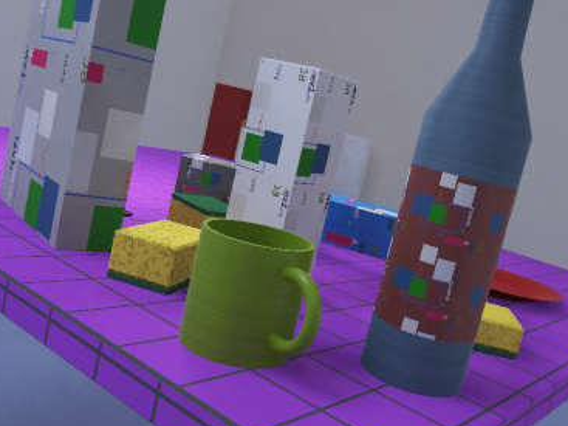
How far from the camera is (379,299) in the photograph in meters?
0.45

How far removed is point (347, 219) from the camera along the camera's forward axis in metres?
0.88

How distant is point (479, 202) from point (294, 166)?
0.20 m

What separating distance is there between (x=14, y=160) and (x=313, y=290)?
0.44 meters

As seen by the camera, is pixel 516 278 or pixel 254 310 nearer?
pixel 254 310

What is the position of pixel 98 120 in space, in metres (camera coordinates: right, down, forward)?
(-0.159, -0.080, 0.569)

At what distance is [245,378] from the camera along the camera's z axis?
0.40 m

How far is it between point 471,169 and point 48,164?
39.2cm

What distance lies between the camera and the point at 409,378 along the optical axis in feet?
1.41

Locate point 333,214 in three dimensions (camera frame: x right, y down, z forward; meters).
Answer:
(0.071, 0.003, 0.887)

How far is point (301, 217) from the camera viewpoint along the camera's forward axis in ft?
1.92

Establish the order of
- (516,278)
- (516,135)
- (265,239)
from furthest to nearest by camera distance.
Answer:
(516,278), (265,239), (516,135)

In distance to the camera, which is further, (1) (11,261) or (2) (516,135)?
(1) (11,261)

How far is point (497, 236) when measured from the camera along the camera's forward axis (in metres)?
0.42

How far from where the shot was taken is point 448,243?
41.3 centimetres

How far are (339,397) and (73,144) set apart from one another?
32.0 centimetres

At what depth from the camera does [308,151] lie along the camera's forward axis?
56.7 cm

